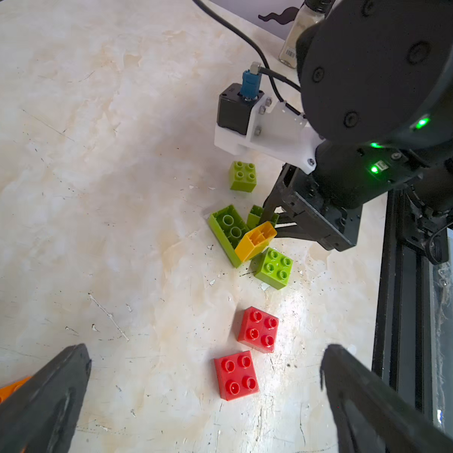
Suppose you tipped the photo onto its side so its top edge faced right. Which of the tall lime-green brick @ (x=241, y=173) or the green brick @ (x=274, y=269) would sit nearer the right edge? the tall lime-green brick
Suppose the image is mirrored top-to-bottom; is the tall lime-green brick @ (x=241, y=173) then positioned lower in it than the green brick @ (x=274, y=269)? yes
